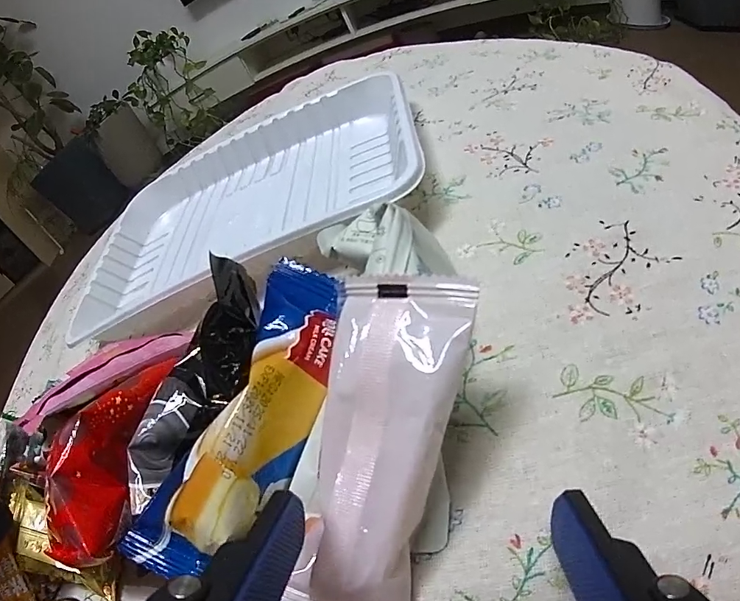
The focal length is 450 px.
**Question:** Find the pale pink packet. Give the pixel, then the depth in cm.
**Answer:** (383, 438), 12.1 cm

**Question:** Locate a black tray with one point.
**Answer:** This photo doesn't show any black tray.

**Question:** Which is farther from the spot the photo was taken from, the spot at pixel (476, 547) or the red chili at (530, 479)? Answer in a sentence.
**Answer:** I can't find the red chili in this picture.

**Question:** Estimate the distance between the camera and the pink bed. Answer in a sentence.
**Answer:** There isn't a pink bed in this view.

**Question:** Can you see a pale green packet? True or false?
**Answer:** True.

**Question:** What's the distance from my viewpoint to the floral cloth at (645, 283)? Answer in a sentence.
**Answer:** I'd say 15.2 cm.

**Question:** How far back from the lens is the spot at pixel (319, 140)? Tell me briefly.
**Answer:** 38.2 cm from the camera.

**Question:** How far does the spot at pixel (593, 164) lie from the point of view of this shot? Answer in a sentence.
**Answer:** It's 21.0 cm away.

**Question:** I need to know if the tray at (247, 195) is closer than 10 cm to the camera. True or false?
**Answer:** False.

